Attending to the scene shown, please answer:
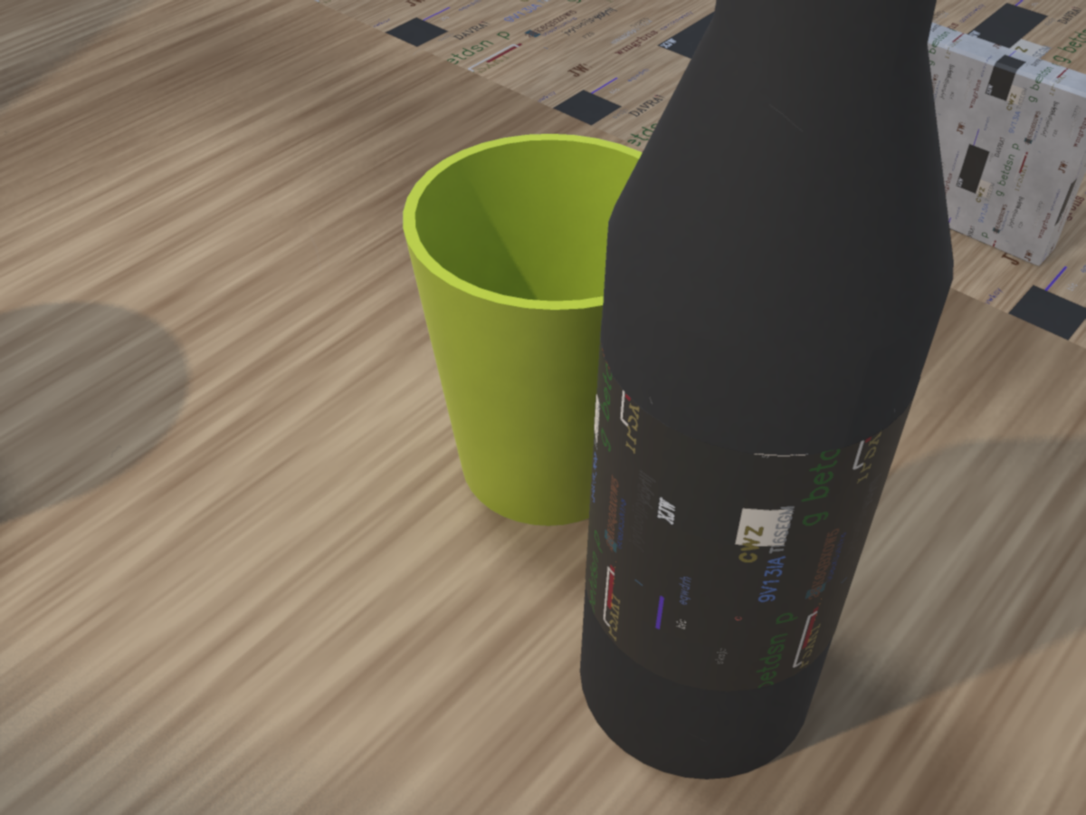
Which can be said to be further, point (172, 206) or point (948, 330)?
point (172, 206)

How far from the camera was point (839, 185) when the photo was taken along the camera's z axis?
167 mm

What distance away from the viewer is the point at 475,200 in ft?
1.026

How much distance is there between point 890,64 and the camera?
16.1cm

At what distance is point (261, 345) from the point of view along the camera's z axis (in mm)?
385

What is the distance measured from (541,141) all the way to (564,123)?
0.185 metres

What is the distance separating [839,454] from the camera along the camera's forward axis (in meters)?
0.197

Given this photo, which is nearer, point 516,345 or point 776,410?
point 776,410

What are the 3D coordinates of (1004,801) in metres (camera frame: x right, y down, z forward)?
(0.110, 0.094, 0.272)

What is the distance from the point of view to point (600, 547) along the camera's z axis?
0.797 feet

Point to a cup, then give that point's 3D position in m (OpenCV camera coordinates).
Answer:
(514, 347), at (-0.007, -0.014, 0.271)

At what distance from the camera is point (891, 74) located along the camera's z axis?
0.532 ft

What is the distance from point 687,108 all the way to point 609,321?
0.140 ft

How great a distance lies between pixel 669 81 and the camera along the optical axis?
192.1 centimetres

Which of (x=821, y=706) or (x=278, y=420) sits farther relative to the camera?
(x=278, y=420)

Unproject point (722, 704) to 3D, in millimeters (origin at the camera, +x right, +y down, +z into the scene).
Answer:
(40, 65, 251)

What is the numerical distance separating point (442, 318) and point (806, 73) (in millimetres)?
136

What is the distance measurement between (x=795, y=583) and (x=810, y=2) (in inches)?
4.44
